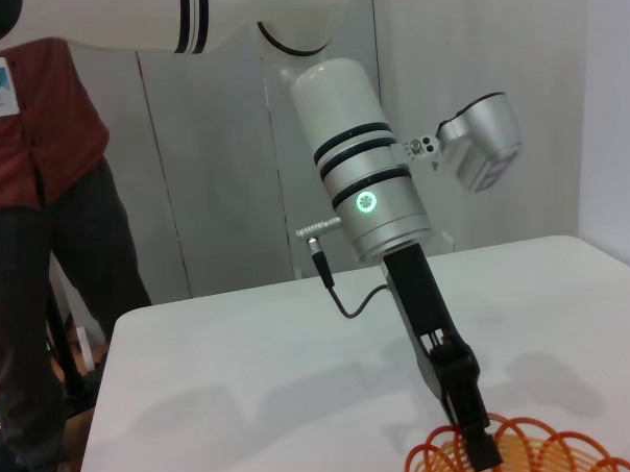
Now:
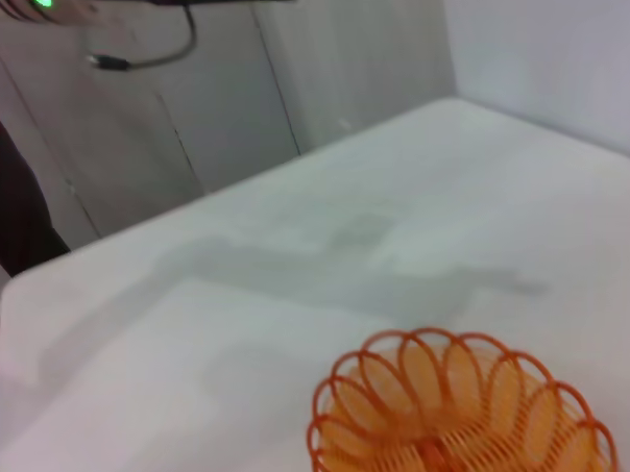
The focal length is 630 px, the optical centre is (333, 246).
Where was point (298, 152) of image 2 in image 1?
hidden
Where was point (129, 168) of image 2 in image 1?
[233, 233]
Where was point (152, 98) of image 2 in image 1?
[272, 175]
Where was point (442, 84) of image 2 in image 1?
[558, 222]
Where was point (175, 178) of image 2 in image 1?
[272, 251]
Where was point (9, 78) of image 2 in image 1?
[154, 131]
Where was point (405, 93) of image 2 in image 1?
[516, 222]
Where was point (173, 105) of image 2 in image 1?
[288, 185]
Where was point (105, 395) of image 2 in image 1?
[195, 438]
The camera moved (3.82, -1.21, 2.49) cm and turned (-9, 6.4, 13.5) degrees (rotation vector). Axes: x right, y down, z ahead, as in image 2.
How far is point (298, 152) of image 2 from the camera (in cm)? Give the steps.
Same point in image 1: hidden, so can't triangulate
Depth ≈ 203.5 cm
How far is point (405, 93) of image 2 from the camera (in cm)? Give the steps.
Same point in image 1: (516, 222)
Lens distortion: small
Without the rotation = (516, 222) rotated by (9, -6.4, -13.5) degrees = (423, 90)
Parallax in x = 423 − 405 = 18 px
Pixels from centre = 423 − 333 = 90 px
Depth = (focal length × move right − pixels from centre × move ahead) ÷ parallax = (630 × 3.82 − 90 × 2.49) ÷ 18 = (2406.6 − 224.1) ÷ 18 = 2182.5 ÷ 18 = 121.2 cm
